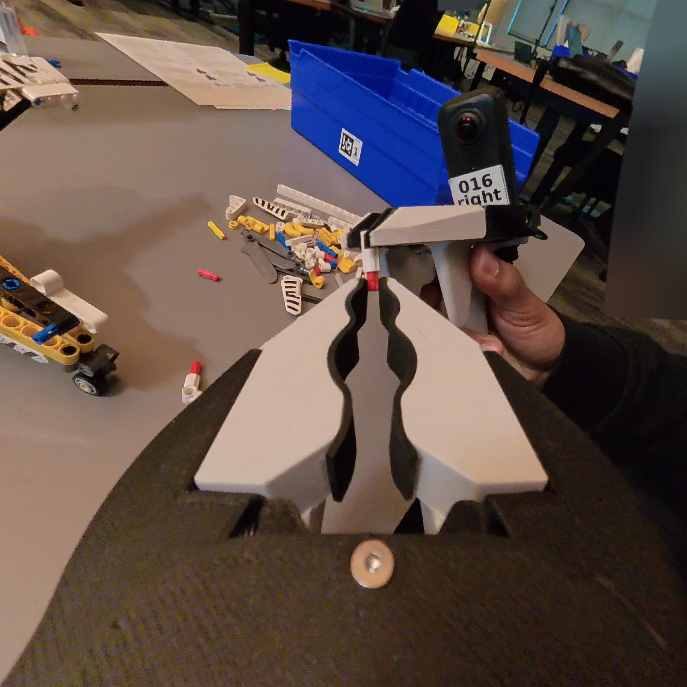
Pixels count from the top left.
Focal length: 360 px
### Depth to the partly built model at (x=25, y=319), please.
0.183 m.

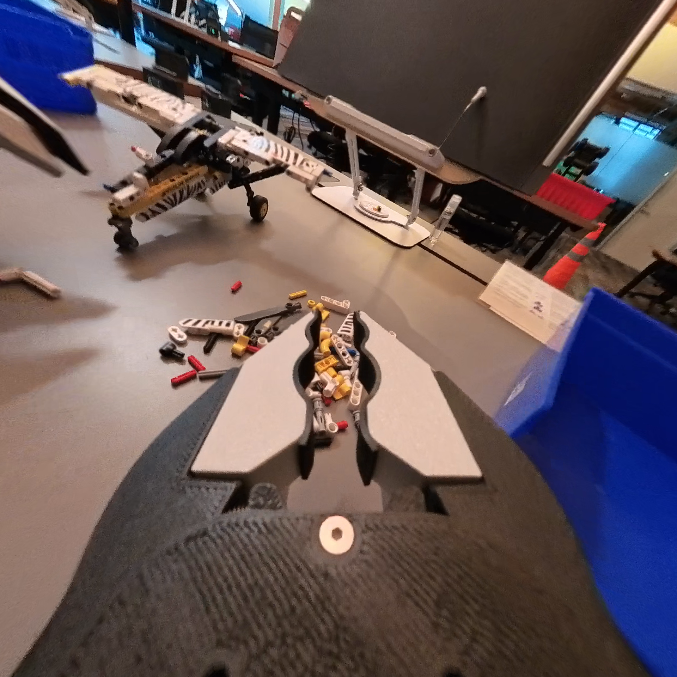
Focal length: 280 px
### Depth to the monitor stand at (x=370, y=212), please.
0.541 m.

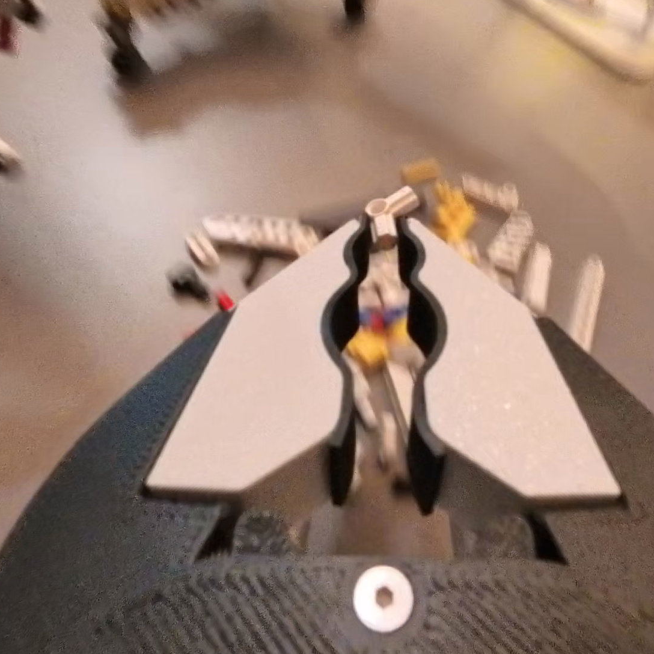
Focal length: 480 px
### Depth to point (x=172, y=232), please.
0.207 m.

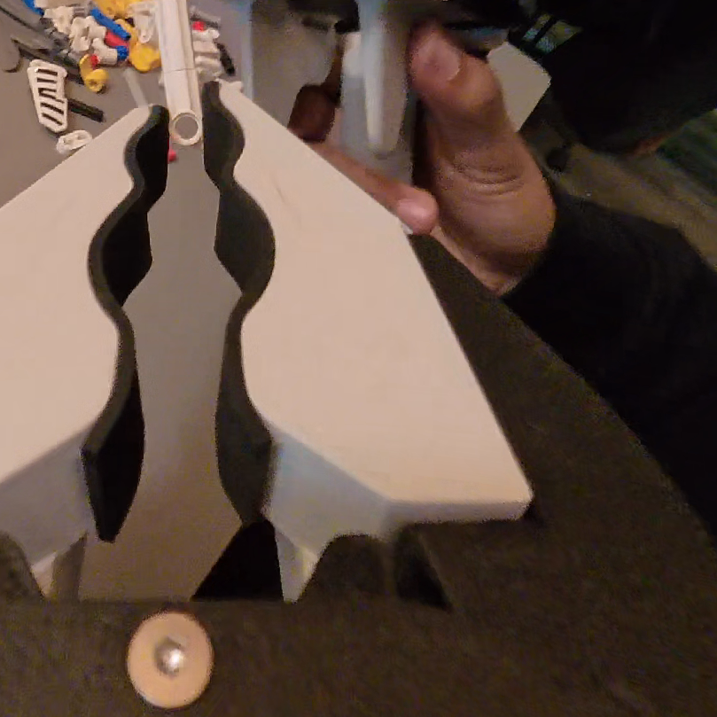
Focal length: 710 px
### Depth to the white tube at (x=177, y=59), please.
0.129 m.

